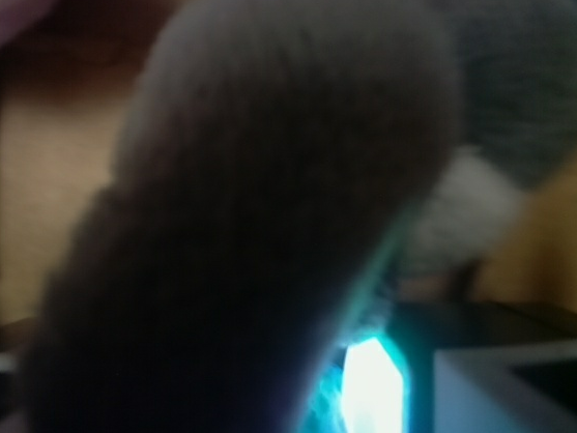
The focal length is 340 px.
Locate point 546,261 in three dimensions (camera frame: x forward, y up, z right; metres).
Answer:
(0.071, -0.010, 0.055)

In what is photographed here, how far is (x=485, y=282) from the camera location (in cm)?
6.9

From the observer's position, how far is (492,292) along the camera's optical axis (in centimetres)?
7.0

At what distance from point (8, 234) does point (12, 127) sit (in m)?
0.02

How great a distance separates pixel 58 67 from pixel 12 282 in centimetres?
5.0

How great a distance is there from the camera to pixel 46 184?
0.07 metres

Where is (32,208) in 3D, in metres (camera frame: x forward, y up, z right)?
(0.071, 0.002, -0.057)

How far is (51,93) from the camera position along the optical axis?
70 mm

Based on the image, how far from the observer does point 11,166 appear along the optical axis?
0.07 metres

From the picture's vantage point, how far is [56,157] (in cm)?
7.1

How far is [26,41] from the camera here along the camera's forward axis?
6.8 cm

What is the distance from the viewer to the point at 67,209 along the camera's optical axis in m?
0.07

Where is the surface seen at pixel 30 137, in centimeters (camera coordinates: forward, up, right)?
(7.0, 1.8, -5.7)

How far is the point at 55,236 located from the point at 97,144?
0.02 m

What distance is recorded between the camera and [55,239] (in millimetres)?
71
